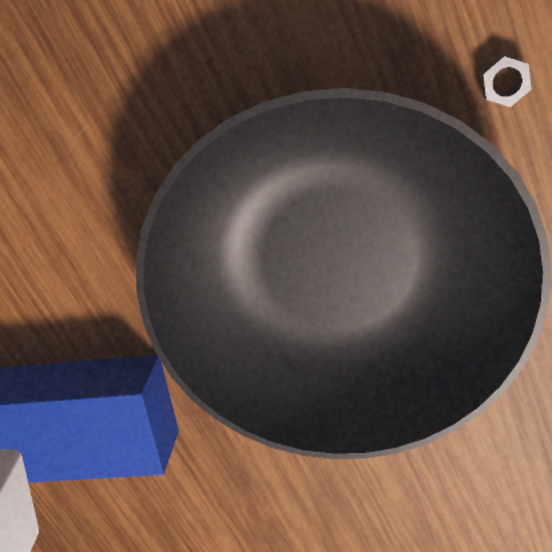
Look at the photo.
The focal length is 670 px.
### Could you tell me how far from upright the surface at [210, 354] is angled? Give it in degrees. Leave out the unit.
41

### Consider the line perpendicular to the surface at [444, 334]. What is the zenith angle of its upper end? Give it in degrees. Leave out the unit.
37

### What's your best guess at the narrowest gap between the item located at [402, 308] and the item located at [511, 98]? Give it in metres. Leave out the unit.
0.02

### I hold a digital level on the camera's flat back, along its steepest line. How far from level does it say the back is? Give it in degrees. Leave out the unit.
26

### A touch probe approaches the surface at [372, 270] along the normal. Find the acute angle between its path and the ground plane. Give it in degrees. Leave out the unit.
90

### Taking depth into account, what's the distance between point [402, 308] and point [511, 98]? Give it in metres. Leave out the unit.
0.10

